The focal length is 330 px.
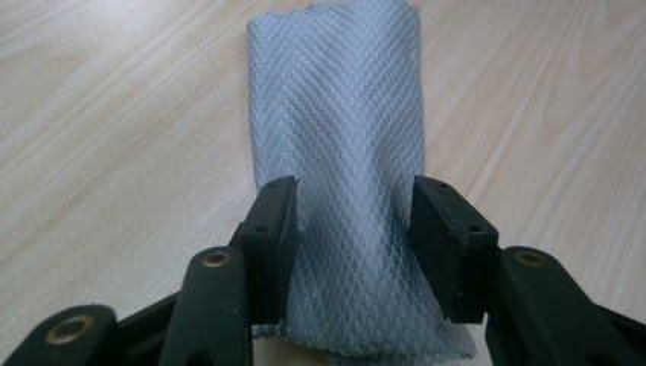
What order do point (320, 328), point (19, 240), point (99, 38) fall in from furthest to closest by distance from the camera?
point (99, 38) → point (19, 240) → point (320, 328)

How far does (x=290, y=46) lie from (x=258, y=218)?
69 millimetres

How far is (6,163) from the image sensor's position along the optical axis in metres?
0.116

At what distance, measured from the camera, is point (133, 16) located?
0.144 metres

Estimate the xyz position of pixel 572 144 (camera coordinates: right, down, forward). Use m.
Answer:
(0.103, -0.016, 0.136)

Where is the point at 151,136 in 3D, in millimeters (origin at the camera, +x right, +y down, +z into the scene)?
(-65, -18, 124)

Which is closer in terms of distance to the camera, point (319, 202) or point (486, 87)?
point (319, 202)

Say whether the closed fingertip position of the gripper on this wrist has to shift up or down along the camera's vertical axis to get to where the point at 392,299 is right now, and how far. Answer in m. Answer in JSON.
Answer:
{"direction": "down", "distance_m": 0.022}

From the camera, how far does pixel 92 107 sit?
0.126 m

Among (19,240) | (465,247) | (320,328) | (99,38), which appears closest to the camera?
(465,247)

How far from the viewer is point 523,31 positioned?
157 mm

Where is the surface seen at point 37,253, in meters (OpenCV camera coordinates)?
(-0.092, 0.023, 0.106)

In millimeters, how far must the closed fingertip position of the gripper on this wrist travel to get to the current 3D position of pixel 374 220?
23

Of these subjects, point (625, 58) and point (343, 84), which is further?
point (625, 58)

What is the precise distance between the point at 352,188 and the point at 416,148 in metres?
0.030

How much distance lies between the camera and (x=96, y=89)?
12.9cm

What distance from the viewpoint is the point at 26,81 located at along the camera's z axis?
5.05 inches

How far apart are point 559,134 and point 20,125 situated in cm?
21.1

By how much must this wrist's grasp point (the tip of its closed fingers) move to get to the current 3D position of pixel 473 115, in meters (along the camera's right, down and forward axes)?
(0.053, -0.036, 0.024)

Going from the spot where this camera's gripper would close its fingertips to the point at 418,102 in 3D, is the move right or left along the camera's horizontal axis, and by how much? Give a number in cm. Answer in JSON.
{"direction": "right", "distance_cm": 2.4}

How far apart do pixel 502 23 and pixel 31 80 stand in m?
0.206

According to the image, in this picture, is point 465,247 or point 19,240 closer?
point 465,247

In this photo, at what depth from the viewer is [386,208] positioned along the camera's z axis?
9.4 cm

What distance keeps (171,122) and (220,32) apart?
0.157 feet

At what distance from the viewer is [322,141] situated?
10.1 centimetres

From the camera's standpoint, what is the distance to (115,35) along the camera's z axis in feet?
0.457
